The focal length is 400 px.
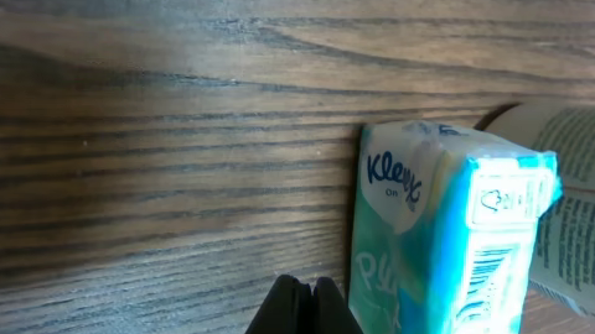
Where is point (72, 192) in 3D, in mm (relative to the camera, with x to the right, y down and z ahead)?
(-54, 6, 97)

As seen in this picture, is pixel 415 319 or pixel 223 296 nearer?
pixel 415 319

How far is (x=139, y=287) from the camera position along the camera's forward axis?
4.30 inches

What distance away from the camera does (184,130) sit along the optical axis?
104 millimetres

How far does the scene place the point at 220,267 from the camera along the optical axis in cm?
11.7

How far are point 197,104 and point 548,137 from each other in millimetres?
105

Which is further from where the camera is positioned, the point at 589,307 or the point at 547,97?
the point at 547,97

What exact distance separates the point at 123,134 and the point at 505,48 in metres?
0.132

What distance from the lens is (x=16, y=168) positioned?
9.1cm

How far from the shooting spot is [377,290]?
112 millimetres

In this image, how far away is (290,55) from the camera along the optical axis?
4.38 inches

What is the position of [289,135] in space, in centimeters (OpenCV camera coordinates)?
(-0.2, -0.9, 11.7)

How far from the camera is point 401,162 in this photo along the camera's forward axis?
102 mm

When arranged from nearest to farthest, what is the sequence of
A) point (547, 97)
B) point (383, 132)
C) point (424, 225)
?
1. point (424, 225)
2. point (383, 132)
3. point (547, 97)

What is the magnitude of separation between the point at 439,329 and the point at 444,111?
7.6 centimetres

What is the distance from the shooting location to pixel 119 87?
0.096 metres

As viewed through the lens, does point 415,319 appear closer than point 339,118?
Yes

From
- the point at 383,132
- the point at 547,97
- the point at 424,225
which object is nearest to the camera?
the point at 424,225

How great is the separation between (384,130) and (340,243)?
0.042m

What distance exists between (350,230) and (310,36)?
0.207 feet

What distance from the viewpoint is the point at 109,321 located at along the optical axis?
0.354 ft

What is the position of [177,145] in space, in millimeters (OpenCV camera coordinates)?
(-31, -6, 105)

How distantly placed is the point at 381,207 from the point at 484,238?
30mm
